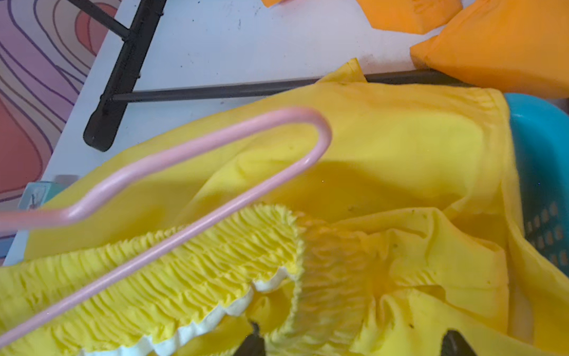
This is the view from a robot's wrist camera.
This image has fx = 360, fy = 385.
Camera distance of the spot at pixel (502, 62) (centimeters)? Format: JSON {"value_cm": 22}
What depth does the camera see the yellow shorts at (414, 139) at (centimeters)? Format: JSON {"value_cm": 17}
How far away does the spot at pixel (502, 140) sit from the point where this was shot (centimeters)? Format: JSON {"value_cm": 15}
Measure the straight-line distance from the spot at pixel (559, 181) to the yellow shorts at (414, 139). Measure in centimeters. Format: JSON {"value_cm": 7}
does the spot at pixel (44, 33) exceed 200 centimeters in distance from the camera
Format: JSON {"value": false}
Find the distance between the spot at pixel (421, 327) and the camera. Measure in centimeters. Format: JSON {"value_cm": 14}
